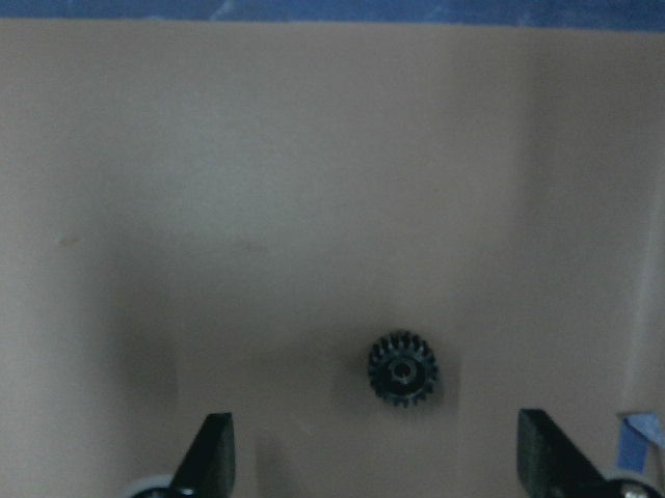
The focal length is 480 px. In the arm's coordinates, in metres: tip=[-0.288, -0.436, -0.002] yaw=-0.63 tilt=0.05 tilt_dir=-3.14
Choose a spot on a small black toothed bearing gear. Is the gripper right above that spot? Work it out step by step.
Small black toothed bearing gear: pixel (404, 367)
Where the gripper would land: (372, 416)
Offset right in the picture ~ 0.011 m
Offset up in the picture ~ 0.019 m
Picture right, in the arm's axes = (cos(yaw), sin(yaw)) = (cos(-0.63), sin(-0.63)) = (0.808, -0.589)
Picture up, in the arm's axes = (-sin(yaw), cos(yaw)) = (0.589, 0.808)
Move = offset right * picture right + offset up * picture up = 0.011 * (0.808, -0.589) + 0.019 * (0.589, 0.808) = (0.020, 0.009) m
New position = tip + move = (-0.288, -0.436) + (0.020, 0.009) = (-0.268, -0.427) m
Distance to move = sqrt(0.020**2 + 0.009**2) = 0.022 m
Lined up (within 0.02 m)? 0.022 >= 0.02, so no
